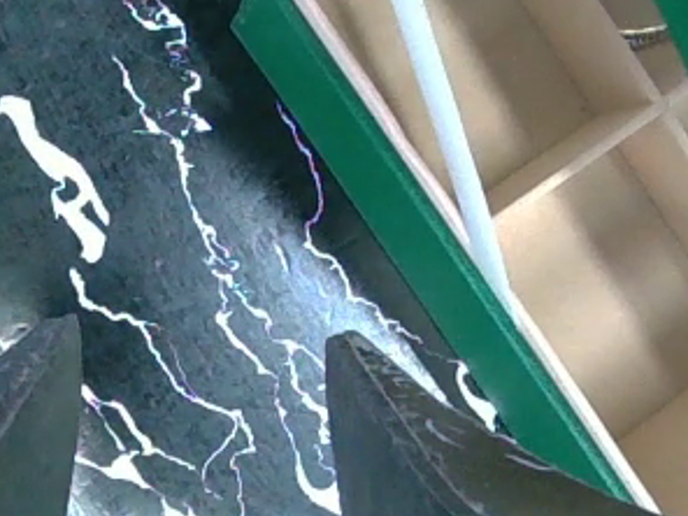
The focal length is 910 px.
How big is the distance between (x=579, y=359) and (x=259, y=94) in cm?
12.2

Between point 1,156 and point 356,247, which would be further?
point 356,247

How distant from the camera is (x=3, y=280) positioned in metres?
0.246

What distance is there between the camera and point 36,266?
9.75 inches

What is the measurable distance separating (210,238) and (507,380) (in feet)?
0.295

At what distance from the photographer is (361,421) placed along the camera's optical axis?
0.117 metres

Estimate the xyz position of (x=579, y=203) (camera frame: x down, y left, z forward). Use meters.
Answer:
(-0.016, -0.068, 0.277)

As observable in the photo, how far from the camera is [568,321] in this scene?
278 millimetres

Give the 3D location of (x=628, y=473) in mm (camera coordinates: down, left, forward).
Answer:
(49, -64, 219)

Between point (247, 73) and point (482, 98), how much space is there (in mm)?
68

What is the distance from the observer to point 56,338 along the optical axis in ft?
0.425

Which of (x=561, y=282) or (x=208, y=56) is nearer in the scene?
(x=208, y=56)

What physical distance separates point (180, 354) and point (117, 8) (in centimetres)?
10.1

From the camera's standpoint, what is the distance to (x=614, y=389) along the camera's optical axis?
282 mm

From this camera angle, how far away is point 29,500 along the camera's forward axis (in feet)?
0.344

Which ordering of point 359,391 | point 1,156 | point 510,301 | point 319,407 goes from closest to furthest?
point 359,391
point 510,301
point 1,156
point 319,407

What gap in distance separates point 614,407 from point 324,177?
0.361ft

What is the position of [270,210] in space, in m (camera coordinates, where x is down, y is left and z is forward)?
(-0.014, 0.022, 0.262)

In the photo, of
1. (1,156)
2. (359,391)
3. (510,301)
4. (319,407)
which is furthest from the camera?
(319,407)

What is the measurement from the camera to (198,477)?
0.855 feet

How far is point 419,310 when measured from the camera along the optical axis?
0.274 meters

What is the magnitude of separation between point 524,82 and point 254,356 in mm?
112

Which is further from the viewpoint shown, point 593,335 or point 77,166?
point 593,335
